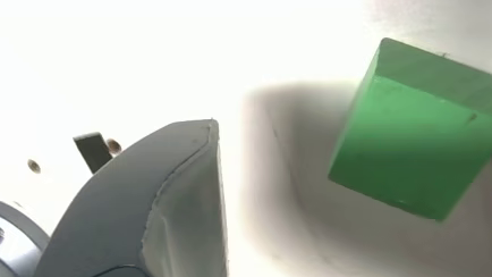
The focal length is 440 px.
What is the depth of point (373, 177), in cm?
14.3
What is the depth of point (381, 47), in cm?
14.9
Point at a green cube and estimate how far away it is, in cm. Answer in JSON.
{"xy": [430, 119], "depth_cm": 12.7}
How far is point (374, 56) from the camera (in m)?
0.15
